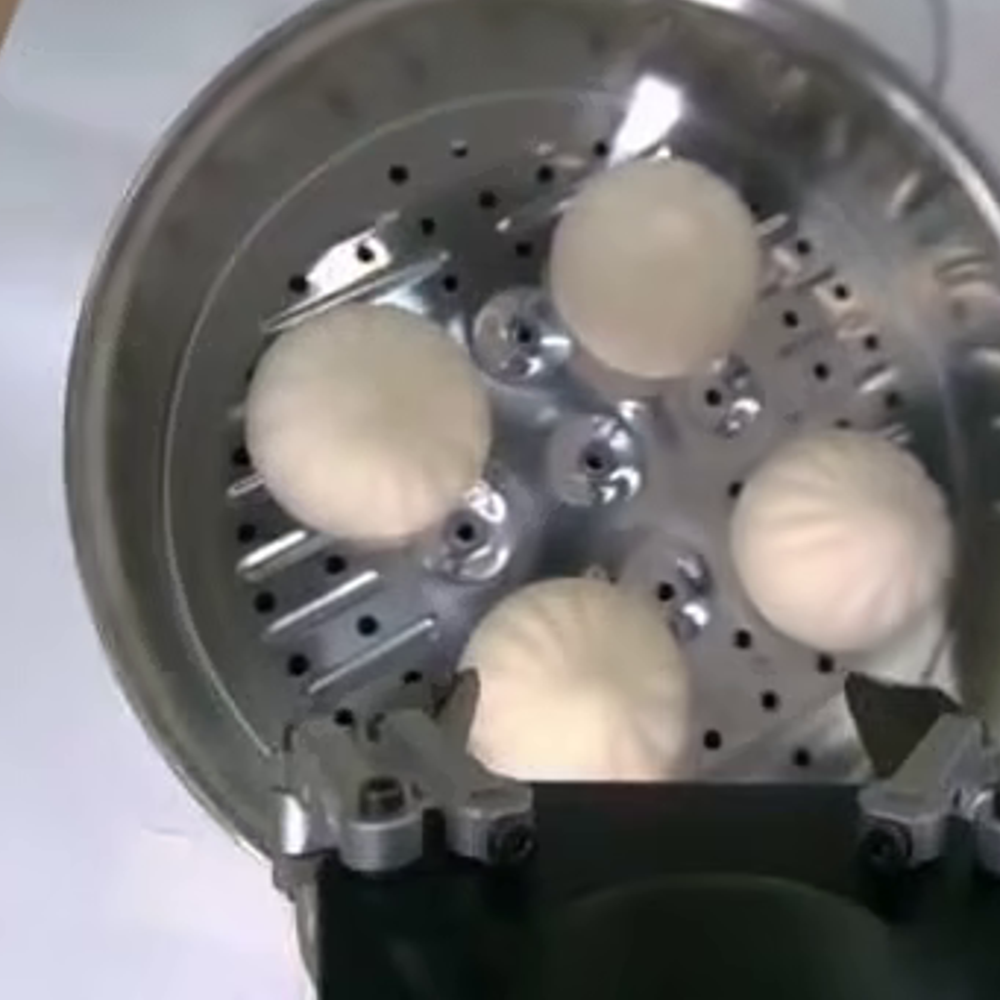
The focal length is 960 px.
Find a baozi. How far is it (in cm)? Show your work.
Position in the image: (661, 259)
Edges: (653, 156), (653, 376)
Apparent size = 376 - 156 = 220 px
True size ≈ 7.4 cm
Depth = focal length * true size / apparent size = 960 * 7.4 / 220 = 32.3 cm
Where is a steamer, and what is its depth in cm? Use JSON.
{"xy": [142, 362], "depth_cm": 27.4}
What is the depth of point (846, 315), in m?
0.368
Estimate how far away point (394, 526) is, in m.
0.299
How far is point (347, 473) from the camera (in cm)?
28.6
